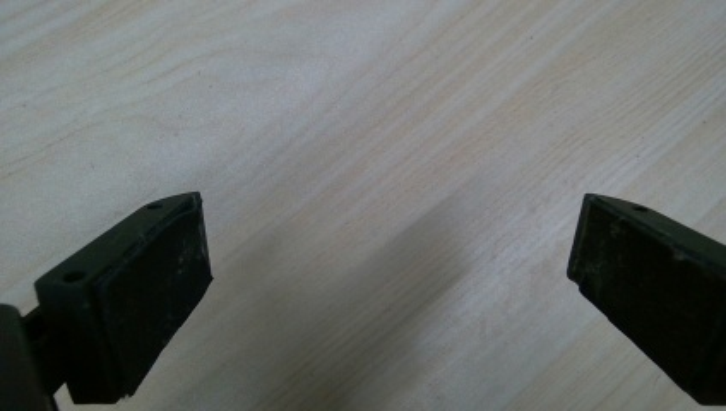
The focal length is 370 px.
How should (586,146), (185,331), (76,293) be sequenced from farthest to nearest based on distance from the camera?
(586,146) > (185,331) > (76,293)

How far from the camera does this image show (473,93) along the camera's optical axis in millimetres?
134

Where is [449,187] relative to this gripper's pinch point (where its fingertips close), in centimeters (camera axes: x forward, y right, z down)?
(1.7, 2.0, -0.8)

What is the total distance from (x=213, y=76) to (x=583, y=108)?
13.4 centimetres

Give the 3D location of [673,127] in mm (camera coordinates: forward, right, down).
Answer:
(144, 122, -31)

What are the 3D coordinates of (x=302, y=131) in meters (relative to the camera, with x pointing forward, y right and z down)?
(0.123, -0.020, -0.025)

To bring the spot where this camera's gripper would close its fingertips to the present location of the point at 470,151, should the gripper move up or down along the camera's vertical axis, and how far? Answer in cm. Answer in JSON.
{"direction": "up", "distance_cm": 2.1}

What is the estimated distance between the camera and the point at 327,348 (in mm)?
116

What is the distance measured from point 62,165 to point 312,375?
10.0 cm

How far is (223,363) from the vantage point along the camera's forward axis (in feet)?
0.37

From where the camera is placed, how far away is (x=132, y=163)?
0.11 metres

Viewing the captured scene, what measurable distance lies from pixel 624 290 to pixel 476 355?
0.06m

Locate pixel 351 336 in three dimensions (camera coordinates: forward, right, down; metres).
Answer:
(0.118, -0.004, 0.041)

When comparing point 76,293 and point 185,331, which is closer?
point 76,293

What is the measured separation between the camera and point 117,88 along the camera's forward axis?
11.7cm

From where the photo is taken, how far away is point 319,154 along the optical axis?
12.3 cm

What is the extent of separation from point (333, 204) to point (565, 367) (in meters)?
0.10

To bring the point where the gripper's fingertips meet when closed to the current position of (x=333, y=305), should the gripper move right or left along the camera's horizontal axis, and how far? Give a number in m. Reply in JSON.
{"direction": "left", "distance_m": 0.019}

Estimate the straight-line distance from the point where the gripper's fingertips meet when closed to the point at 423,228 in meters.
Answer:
0.02

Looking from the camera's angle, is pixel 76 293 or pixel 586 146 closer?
pixel 76 293

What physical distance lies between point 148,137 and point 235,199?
0.109 ft

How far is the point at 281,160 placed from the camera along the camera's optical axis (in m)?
0.12

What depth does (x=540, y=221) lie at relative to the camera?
131 mm

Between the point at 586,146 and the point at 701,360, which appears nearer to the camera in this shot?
the point at 701,360

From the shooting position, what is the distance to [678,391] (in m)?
0.13

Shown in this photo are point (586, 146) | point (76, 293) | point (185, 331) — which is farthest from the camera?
point (586, 146)

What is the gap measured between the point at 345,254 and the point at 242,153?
4.6 centimetres
